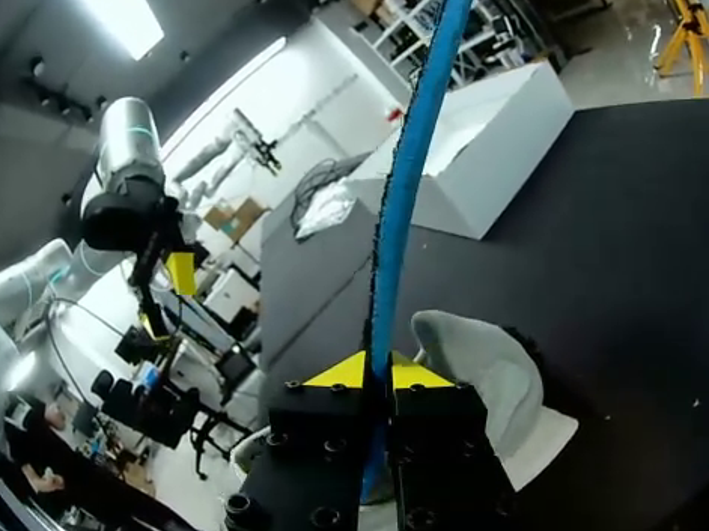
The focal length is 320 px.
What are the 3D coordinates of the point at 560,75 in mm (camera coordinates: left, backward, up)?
(-2000, -2225, 1837)

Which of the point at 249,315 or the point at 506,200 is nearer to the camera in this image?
the point at 506,200

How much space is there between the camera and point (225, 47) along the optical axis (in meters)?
3.68

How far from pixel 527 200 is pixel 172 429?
8.419 feet

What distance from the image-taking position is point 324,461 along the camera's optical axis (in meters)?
0.07

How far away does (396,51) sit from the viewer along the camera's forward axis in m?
4.15

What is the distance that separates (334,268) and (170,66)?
189.63 inches

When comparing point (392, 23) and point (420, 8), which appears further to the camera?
point (392, 23)

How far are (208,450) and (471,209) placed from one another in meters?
2.89

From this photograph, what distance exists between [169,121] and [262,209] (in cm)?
204.4

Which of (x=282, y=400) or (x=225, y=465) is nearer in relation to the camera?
(x=282, y=400)

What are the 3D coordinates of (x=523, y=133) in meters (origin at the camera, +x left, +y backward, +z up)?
(-0.217, -0.346, 0.170)

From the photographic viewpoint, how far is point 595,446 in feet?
0.42

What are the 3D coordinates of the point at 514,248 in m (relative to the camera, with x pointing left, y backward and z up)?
(-0.168, -0.307, 0.016)

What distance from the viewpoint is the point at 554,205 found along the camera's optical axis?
295 mm

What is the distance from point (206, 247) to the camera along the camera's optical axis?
431.3 cm

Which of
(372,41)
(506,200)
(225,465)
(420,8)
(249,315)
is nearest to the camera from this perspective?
(506,200)

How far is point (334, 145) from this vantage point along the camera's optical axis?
3859mm

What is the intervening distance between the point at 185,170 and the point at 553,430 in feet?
5.17

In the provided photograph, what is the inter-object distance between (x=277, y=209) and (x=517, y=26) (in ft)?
9.12

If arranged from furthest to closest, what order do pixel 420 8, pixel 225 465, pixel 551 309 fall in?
pixel 420 8 → pixel 225 465 → pixel 551 309

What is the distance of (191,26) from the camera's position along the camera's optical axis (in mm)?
3017

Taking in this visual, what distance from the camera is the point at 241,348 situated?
183.3 cm
